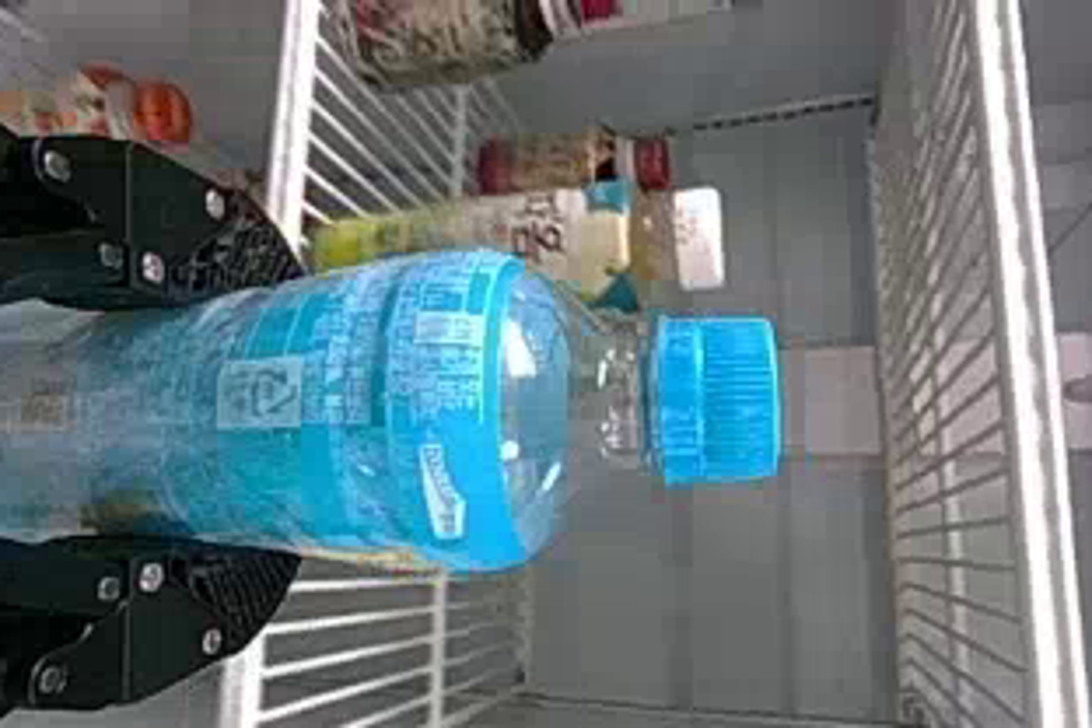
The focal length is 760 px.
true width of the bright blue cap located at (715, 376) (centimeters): 2
